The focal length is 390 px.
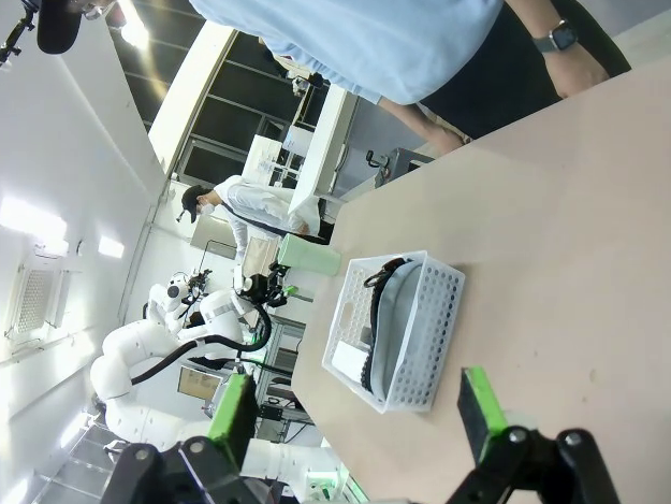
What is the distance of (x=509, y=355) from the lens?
0.41 metres

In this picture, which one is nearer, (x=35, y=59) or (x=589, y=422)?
(x=589, y=422)

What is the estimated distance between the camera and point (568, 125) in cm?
40.0

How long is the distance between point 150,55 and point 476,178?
519.4cm

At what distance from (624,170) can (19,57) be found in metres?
3.07

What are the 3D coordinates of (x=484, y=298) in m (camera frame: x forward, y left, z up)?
(0.497, -0.200, -0.061)

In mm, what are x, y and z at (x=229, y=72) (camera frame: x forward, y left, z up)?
(4699, 1394, 2381)

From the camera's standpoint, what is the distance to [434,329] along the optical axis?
495 millimetres

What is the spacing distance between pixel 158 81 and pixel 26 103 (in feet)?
8.84

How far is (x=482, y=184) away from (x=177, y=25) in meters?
5.24

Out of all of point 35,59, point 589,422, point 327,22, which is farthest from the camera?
point 35,59

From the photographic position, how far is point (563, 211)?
384 mm

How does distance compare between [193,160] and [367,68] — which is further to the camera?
[193,160]

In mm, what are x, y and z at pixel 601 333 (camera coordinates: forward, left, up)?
(287, -237, -70)

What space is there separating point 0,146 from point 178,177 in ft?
9.97

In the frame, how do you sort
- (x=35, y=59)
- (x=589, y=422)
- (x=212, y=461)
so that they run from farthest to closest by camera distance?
(x=35, y=59) > (x=589, y=422) > (x=212, y=461)

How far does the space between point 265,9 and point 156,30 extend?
5030mm

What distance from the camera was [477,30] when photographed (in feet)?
1.66

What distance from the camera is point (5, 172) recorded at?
1.92 metres

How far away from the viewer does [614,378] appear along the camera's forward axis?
25.7 cm

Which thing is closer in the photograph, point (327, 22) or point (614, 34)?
point (327, 22)

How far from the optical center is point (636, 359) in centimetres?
24.0

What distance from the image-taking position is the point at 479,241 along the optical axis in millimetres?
555
